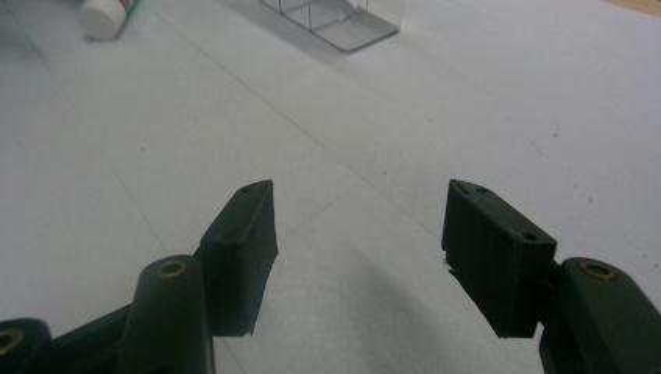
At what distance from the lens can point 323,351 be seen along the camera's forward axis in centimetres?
12.2

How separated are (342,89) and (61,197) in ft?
0.542

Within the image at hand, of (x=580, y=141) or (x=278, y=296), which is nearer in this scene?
(x=278, y=296)

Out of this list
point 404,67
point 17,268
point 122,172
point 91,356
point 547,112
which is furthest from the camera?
point 404,67

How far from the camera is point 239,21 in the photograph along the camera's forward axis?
0.924ft

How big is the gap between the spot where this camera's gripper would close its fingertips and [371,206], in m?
0.051

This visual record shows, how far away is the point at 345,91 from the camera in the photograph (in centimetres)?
21.8

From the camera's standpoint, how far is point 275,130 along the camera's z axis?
19.6 centimetres

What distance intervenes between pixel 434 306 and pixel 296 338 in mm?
54

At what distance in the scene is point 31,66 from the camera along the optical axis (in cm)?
24.2

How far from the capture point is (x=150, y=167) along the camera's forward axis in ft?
0.587

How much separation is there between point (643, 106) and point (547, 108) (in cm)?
5.8

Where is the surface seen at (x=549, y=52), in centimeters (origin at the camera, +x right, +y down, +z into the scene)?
(16.1, -9.9, 24.6)

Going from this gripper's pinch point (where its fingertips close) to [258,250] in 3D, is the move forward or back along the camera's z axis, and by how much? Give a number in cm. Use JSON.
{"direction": "back", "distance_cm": 3.0}

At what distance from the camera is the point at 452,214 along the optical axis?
95 mm

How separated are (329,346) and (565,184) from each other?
140 millimetres

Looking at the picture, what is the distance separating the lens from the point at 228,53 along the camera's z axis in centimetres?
24.9

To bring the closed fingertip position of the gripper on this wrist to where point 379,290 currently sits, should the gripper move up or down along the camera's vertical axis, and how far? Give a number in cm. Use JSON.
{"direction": "down", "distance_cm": 3.5}

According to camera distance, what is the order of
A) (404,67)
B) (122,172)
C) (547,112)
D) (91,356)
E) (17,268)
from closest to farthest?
(91,356)
(17,268)
(122,172)
(547,112)
(404,67)

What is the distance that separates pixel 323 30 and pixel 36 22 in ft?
0.808

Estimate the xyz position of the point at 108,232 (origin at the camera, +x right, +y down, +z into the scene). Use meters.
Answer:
(-0.101, 0.021, 0.154)

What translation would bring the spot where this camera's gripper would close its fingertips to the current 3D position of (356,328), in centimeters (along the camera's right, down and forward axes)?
(0.1, 4.7, 1.5)

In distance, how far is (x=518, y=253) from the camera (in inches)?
2.70

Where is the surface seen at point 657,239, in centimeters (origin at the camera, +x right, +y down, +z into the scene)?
(14.5, 2.3, 15.0)

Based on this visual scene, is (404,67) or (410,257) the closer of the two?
(410,257)

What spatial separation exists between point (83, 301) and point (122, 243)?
0.027m

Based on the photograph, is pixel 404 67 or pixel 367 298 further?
pixel 404 67
